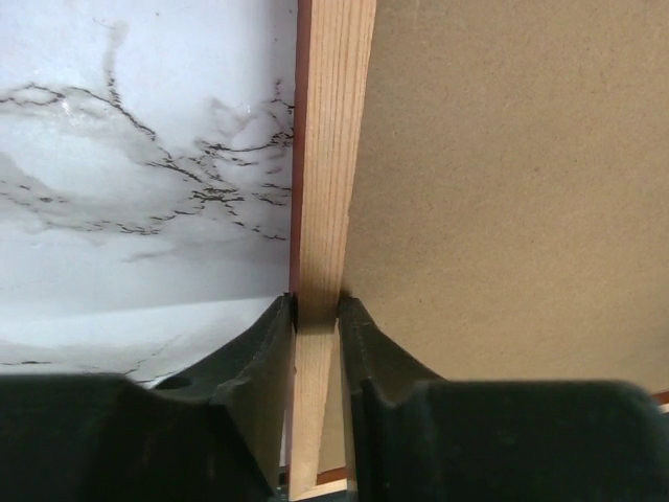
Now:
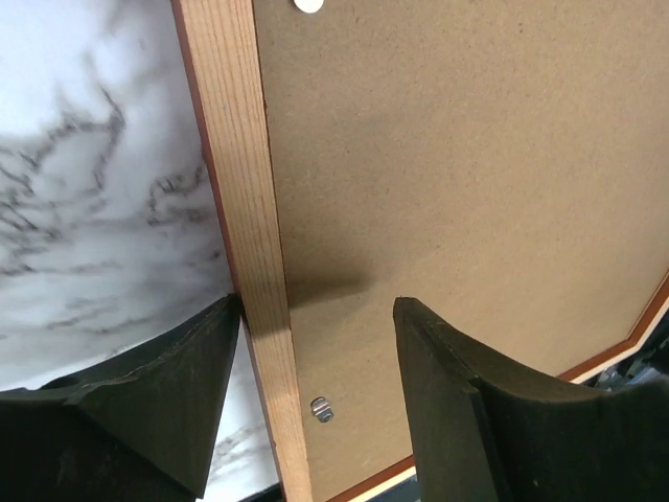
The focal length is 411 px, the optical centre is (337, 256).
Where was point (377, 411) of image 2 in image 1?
hidden
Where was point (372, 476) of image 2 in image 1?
hidden
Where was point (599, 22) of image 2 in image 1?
out of view
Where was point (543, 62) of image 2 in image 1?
out of view
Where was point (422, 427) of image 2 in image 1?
on the gripper
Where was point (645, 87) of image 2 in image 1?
out of view
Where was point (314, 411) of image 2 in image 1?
hidden
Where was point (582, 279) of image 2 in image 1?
out of view
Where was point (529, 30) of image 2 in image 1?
out of view
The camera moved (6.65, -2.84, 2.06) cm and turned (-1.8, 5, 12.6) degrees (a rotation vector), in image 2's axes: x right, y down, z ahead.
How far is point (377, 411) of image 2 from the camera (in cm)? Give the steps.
Same point in image 1: hidden, so can't triangulate
Depth ≈ 23.5 cm
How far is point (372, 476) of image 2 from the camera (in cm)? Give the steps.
Same point in image 1: hidden, so can't triangulate
Depth ≈ 28.4 cm
